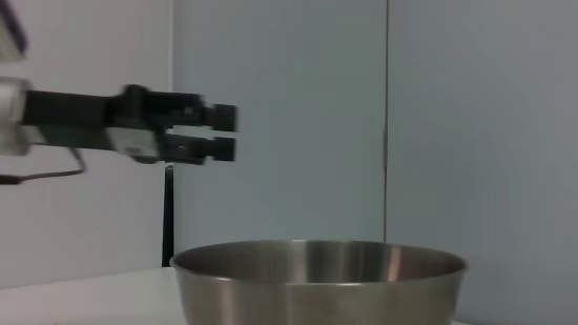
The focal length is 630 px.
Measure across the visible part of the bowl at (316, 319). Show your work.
Actual size: about 18.7 cm
Edges: (187, 323), (450, 323)
Apparent size = 450 - 187 = 263 px
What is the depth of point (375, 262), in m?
0.590
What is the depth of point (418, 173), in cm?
71.6
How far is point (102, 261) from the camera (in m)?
0.901
